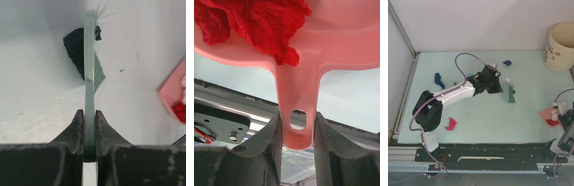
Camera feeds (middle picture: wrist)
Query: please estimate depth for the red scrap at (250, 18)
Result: approximately 3.5 inches
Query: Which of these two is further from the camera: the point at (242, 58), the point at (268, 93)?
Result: the point at (268, 93)
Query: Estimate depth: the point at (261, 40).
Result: approximately 3.5 inches
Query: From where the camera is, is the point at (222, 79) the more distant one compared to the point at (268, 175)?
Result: yes
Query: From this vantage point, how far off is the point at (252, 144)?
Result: approximately 3.1 inches
